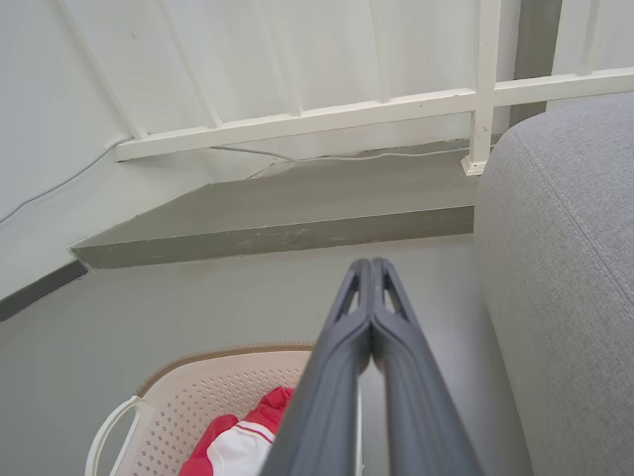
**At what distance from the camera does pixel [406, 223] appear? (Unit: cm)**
The depth is 73.5 cm.

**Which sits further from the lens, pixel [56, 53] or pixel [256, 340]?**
My answer is pixel [56, 53].

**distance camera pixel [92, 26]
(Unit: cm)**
Approximately 75.4 cm.

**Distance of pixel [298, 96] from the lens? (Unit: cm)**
Roughly 74.8 cm.

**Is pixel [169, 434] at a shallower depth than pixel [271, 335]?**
yes

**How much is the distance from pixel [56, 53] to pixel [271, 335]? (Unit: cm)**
Approximately 71.5 cm.

